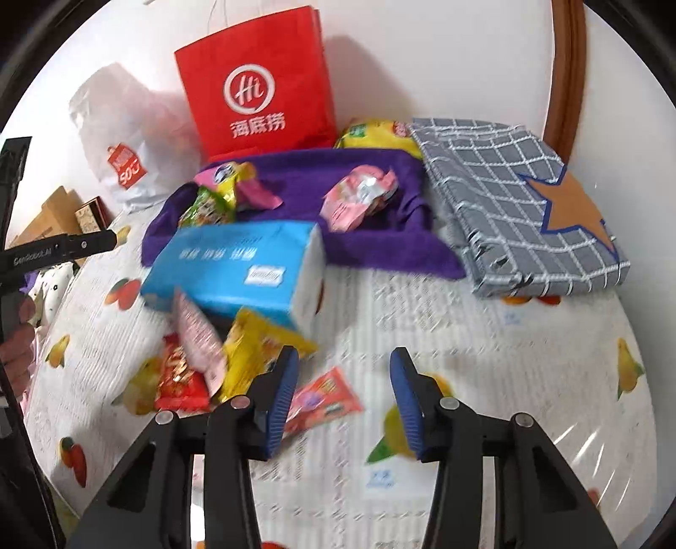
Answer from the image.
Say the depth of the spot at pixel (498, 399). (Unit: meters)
0.155 m, roughly.
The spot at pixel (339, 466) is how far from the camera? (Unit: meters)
I'd say 0.139 m.
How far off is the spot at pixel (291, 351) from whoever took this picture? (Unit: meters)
I'd estimate 0.110 m.
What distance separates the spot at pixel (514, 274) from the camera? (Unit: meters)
The camera is 0.184 m from the spot at pixel (514, 274).
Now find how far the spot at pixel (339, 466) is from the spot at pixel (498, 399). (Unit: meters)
Estimated: 0.123 m.
